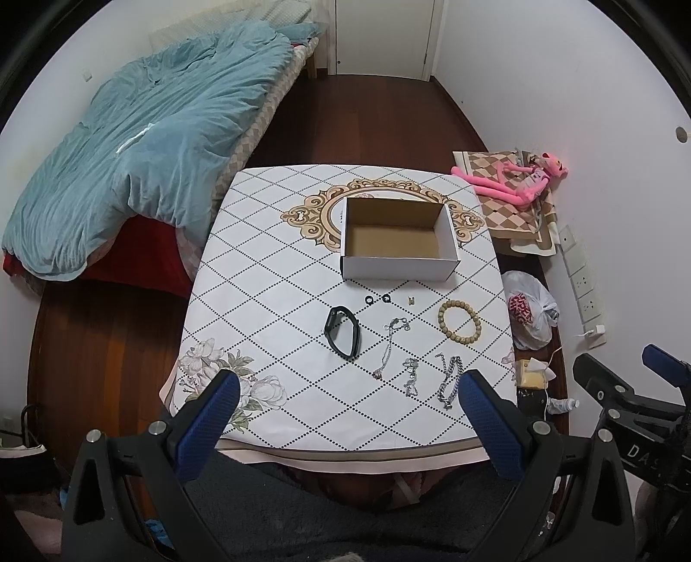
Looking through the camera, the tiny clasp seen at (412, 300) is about 16.5 in away.
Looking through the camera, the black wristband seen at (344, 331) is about 15.8 in away.
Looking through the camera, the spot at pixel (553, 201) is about 29.7 in away.
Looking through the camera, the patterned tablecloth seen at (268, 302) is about 16.4 in away.
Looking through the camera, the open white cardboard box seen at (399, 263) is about 15.1 in away.
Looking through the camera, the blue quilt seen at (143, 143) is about 14.5 in away.
